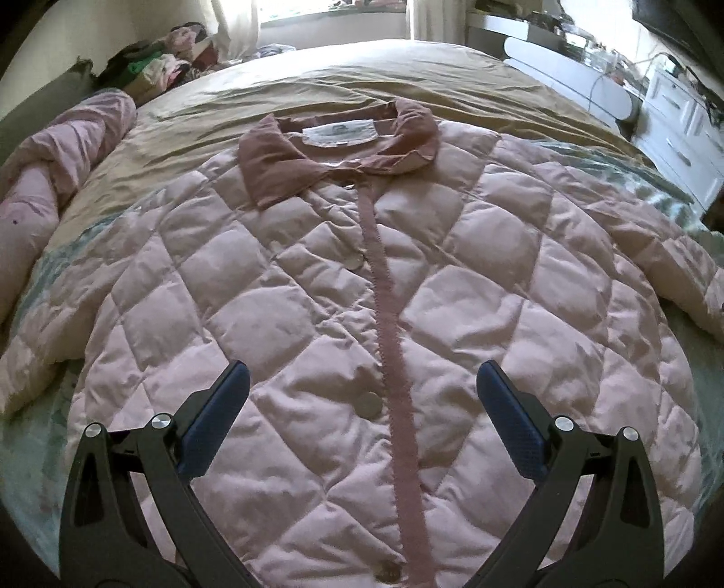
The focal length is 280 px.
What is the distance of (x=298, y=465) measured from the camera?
0.390ft

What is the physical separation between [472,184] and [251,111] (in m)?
0.474

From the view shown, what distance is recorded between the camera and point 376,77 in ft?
1.647

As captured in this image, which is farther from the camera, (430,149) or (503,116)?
(503,116)

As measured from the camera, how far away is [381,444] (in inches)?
4.93

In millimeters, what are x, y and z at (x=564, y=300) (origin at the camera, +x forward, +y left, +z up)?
(159, -143, -9)

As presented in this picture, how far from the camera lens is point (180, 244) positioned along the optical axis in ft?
0.728

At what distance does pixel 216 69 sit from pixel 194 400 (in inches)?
88.02

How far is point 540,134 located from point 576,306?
0.340m

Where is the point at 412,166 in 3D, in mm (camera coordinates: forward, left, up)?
(248, -49, 117)

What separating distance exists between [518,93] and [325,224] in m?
0.618

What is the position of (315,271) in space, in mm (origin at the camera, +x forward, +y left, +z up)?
(197, 33, 11)

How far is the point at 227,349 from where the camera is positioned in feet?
0.539

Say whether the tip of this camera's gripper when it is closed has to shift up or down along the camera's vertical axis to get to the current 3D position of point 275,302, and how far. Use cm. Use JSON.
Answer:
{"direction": "up", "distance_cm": 2.4}

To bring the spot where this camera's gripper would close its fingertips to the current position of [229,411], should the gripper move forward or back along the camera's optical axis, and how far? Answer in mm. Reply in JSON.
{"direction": "back", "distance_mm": 42}

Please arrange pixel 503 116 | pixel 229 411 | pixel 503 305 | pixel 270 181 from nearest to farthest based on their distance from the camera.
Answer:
pixel 229 411, pixel 503 305, pixel 270 181, pixel 503 116

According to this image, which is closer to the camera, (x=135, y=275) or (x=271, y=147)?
(x=135, y=275)

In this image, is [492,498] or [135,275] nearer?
[492,498]

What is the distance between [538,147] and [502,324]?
0.261 m

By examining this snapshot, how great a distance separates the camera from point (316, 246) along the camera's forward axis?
0.690 ft

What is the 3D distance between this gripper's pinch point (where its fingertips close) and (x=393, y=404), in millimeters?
33

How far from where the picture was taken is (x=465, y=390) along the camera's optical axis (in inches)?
5.39

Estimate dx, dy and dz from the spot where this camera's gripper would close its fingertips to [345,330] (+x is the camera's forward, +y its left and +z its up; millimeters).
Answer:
(38, 10, 8)

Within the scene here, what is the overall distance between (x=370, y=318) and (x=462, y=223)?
11.1 cm

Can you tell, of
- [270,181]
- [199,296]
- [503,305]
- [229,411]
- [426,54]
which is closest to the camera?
[229,411]

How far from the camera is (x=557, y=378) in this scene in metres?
0.128

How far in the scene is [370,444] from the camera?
0.126 metres
